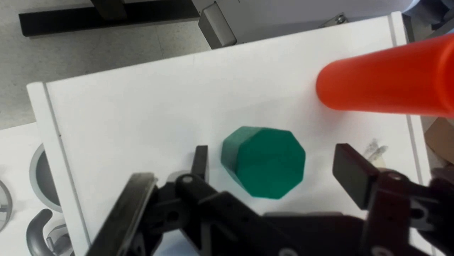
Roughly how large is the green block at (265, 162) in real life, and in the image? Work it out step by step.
Real size ≈ 5.2 cm
Edge pixels: (220, 157), (303, 167)
Size in pixels = √((303 − 220)² + (167 − 157)²) = 84 px
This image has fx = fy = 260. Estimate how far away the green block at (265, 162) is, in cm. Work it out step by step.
Depth = focal length × real size ÷ size in pixels = 260 × 5.2 ÷ 84 = 16.1 cm
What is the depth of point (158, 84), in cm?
16.9
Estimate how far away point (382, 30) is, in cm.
19.9
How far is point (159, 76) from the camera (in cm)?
16.9
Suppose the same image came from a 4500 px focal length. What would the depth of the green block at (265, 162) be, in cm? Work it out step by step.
Depth = focal length × real size ÷ size in pixels = 4500 × 5.2 ÷ 84 = 278.6 cm
